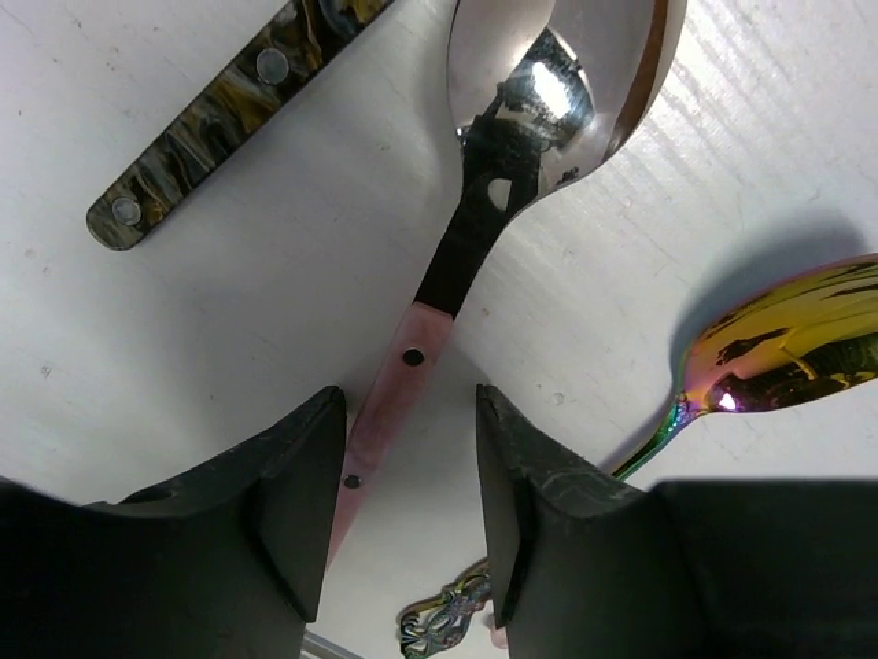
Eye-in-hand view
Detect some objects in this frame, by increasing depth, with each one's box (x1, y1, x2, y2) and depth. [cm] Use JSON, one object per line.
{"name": "brown marbled handle utensil", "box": [86, 0, 394, 251], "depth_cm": 10.1}
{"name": "pink handled spoon", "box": [328, 0, 672, 563], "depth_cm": 10.2}

